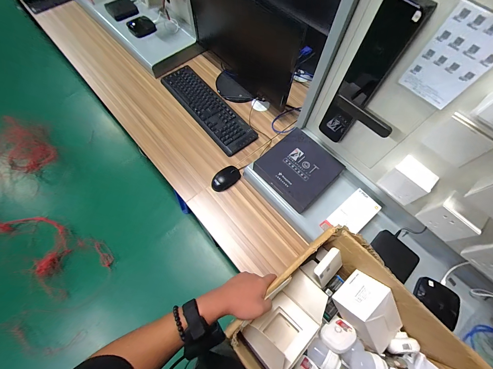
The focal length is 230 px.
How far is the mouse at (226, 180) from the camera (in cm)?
77.4
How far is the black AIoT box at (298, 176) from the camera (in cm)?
70.1
